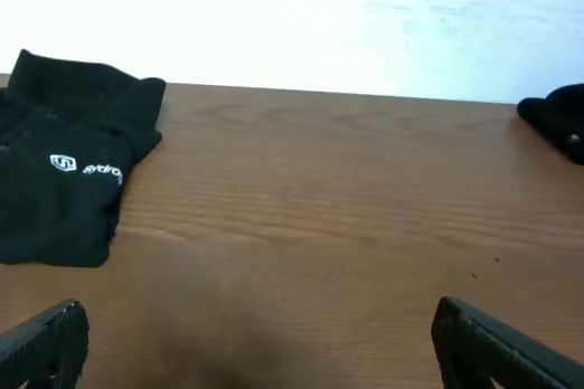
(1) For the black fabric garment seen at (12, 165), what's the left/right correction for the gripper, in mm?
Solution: left 216 mm
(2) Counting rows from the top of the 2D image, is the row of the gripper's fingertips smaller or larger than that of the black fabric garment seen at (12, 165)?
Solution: larger
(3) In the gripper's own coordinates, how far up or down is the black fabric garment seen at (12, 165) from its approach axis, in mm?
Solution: down 52 mm
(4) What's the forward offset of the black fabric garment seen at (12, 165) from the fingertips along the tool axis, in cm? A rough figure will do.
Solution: 23 cm
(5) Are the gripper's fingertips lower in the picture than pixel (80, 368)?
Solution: no
